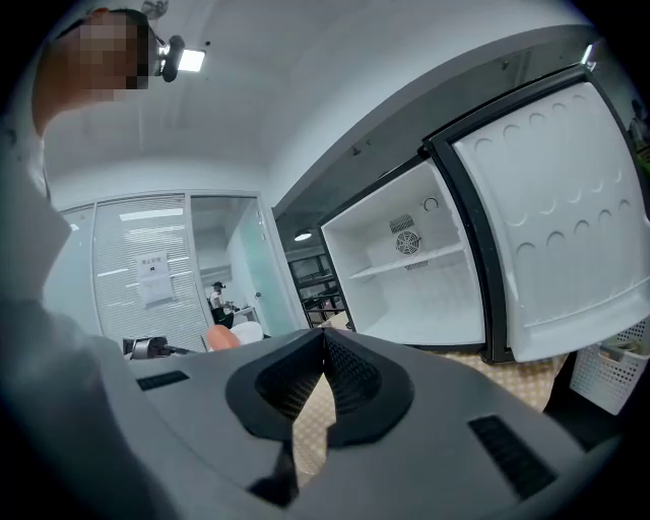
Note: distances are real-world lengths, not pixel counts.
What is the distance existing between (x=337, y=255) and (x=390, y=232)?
0.208 meters

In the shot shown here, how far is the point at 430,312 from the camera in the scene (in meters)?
0.448

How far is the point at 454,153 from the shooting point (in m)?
0.167

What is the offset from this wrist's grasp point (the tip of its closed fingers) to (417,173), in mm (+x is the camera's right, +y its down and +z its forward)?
(194, -226, 157)

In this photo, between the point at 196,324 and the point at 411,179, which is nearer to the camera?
the point at 411,179

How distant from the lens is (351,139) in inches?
45.10

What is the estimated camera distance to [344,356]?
7.9cm

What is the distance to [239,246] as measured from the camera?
2443mm

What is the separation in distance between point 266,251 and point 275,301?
0.663 m

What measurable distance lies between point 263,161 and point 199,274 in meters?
1.781

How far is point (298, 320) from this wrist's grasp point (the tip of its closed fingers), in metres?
1.846

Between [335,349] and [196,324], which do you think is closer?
[335,349]

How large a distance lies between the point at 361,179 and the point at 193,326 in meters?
3.290

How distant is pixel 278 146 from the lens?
1.696m

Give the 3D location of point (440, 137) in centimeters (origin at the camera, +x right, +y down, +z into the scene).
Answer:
(17.8, -18.8, 17.0)

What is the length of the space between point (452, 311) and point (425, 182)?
1.279 feet

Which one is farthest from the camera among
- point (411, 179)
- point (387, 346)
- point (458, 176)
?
point (411, 179)

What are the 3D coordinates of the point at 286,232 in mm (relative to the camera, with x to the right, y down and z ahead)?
(-1022, -664, 3894)

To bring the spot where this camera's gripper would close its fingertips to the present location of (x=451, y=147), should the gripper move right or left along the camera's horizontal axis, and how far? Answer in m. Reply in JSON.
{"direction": "right", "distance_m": 0.200}

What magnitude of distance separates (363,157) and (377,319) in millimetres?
2608

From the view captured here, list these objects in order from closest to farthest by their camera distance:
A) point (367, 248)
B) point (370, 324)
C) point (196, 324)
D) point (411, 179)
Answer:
point (411, 179)
point (370, 324)
point (367, 248)
point (196, 324)

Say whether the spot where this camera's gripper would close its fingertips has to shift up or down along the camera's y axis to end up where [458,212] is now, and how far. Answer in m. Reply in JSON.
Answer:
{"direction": "up", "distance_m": 0.126}

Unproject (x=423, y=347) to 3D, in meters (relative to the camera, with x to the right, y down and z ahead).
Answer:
(0.250, 0.234, 0.326)

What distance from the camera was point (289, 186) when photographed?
1.669m

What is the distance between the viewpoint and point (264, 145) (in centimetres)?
189.2

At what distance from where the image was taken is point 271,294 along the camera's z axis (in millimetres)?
1982

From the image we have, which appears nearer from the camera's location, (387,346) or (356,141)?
(387,346)
